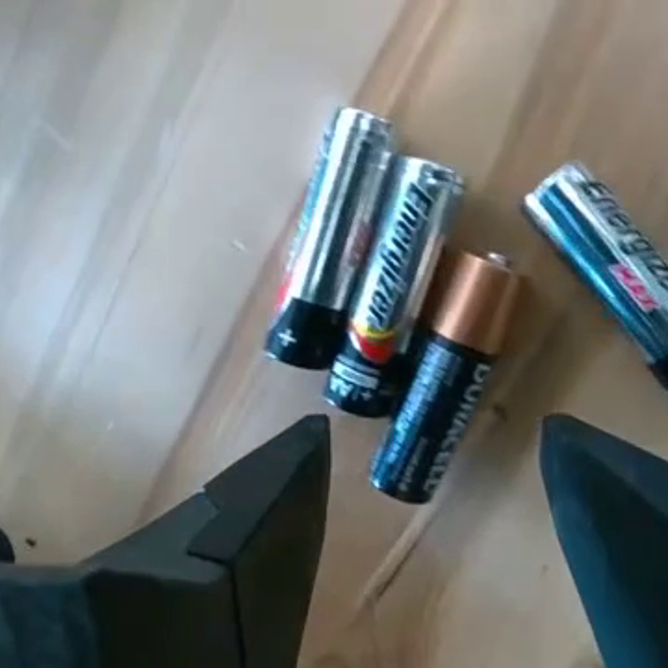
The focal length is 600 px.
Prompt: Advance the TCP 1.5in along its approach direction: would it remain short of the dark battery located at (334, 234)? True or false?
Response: False.

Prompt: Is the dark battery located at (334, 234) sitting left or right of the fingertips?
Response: Hmm, left.

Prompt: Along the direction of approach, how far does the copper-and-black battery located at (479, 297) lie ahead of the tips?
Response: Something like 9mm.

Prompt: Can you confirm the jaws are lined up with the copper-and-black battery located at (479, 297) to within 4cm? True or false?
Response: True.

